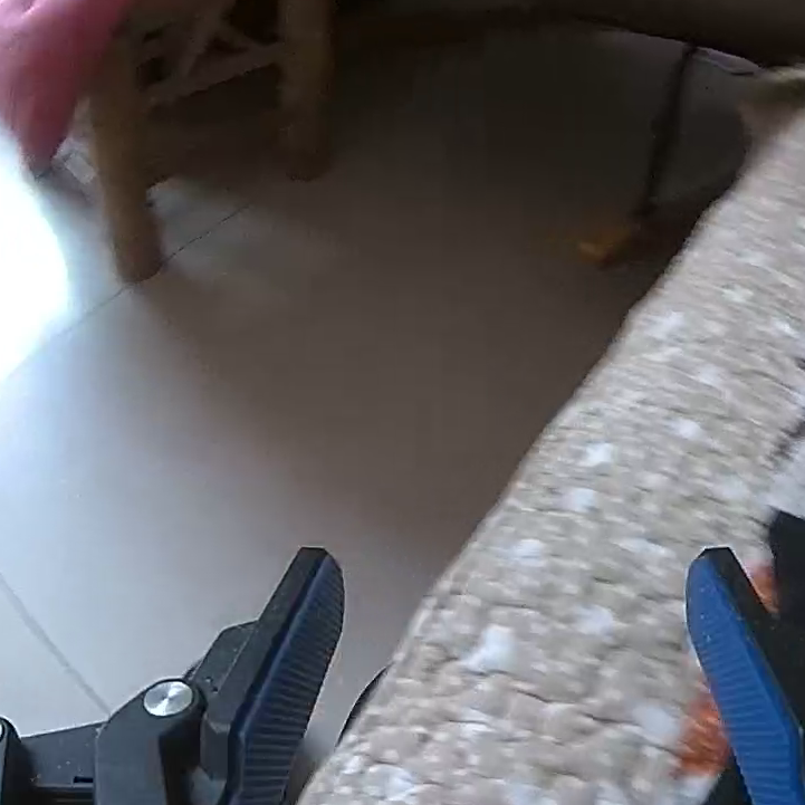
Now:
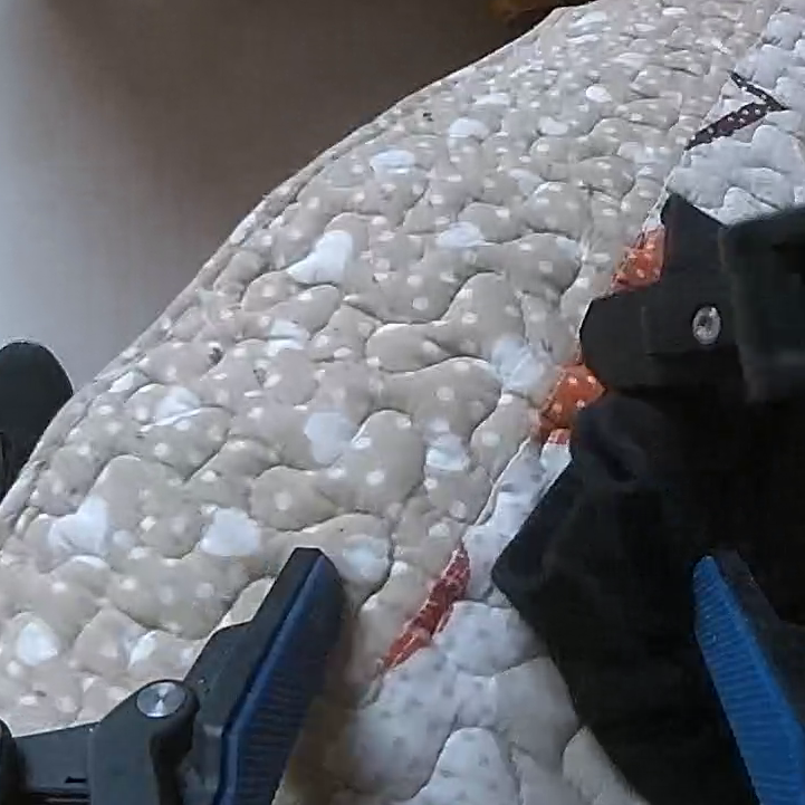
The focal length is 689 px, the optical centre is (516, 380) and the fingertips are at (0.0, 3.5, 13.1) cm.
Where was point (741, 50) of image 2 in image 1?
out of view
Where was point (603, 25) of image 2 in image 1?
[680, 331]
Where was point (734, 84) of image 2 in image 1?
[804, 373]
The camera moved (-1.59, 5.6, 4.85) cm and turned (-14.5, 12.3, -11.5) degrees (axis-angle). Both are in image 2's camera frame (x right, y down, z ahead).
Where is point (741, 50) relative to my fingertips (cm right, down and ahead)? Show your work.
In image 1: out of view, so can't triangulate
Estimated depth ≈ 24.6 cm
Right of the camera ≈ 9.2 cm
Down from the camera ≈ -13.4 cm
Offset = (right, down, depth) - fingertips = (9.2, -13.4, 24.6) - (0.0, 3.5, 13.1) = (9.2, -16.9, 11.5) cm
Between the fingers? no
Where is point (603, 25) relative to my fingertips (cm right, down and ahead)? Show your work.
In image 1: (680, 331)
Lens distortion: too large to triangulate
Estimated depth ≈ 25.8 cm
Right of the camera ≈ 3.6 cm
Down from the camera ≈ -14.8 cm
Offset = (right, down, depth) - fingertips = (3.6, -14.8, 25.8) - (0.0, 3.5, 13.1) = (3.6, -18.3, 12.7) cm
Between the fingers? no
